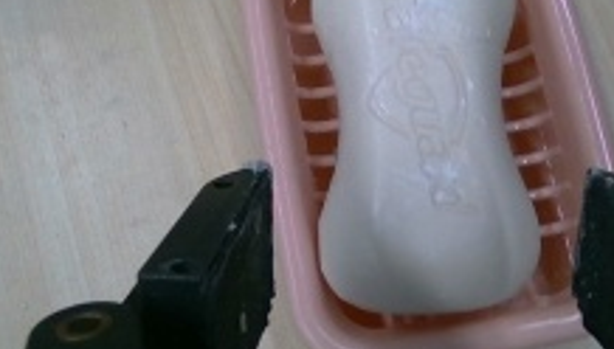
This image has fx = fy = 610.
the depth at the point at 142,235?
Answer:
185mm
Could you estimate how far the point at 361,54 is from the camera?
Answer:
138mm
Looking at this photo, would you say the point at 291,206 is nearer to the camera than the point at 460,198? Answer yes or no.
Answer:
no
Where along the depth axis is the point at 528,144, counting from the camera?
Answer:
161mm
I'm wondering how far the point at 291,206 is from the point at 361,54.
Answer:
40mm
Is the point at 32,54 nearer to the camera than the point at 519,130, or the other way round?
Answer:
the point at 519,130
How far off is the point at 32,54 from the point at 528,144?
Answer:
154mm
